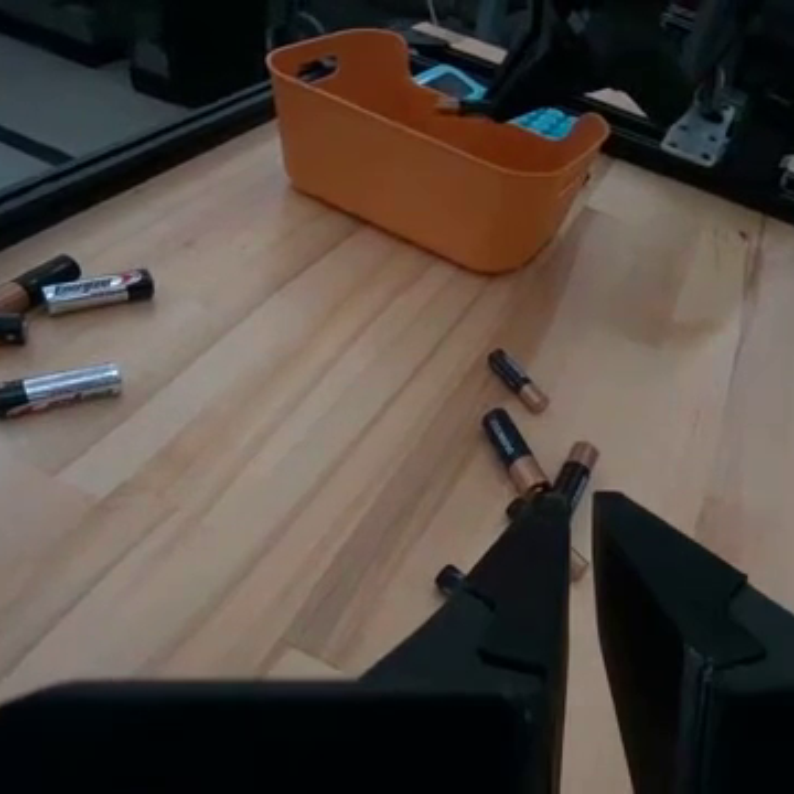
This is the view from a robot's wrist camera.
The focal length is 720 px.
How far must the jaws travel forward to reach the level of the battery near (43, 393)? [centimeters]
18.6

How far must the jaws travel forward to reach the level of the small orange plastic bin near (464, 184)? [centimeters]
33.6

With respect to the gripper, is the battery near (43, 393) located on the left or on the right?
left

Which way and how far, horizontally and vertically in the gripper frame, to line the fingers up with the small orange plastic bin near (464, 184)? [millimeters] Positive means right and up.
[-35, 33]

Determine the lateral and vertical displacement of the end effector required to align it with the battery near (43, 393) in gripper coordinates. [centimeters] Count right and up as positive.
[-20.7, -4.3]

